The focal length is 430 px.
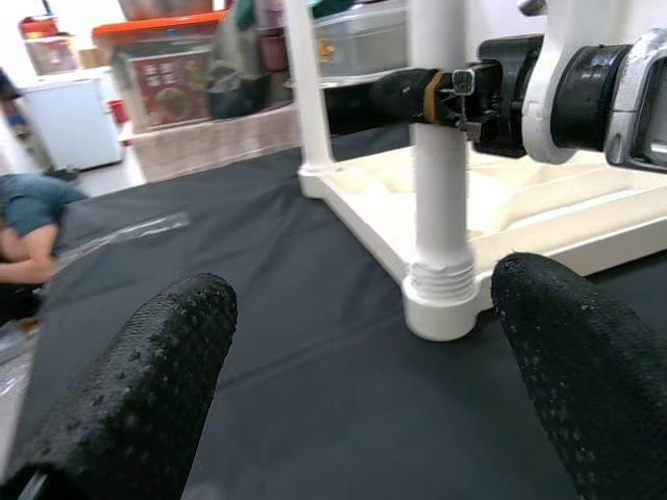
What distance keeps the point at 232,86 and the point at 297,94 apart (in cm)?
69.7

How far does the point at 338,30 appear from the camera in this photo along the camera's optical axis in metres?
0.874

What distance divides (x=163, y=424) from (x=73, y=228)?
2.038ft

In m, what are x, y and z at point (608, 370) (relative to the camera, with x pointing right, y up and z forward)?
(0.042, -0.019, 0.065)

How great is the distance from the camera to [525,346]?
0.087 m

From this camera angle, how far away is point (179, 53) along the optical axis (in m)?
1.044

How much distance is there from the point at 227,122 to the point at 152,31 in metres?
0.264

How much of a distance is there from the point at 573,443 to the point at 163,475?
0.068 m

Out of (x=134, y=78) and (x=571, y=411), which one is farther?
(x=134, y=78)

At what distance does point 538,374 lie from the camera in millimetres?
83

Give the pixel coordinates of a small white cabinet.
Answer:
(68, 120)

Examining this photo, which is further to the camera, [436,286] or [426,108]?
[436,286]

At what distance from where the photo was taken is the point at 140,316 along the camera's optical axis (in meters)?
0.075

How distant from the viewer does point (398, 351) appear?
0.959 ft

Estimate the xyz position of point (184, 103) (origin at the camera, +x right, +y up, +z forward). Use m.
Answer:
(-0.393, 0.374, 1.102)

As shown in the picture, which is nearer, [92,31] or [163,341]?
[163,341]

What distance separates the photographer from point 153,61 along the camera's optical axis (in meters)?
1.036

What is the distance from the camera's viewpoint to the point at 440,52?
0.222 m
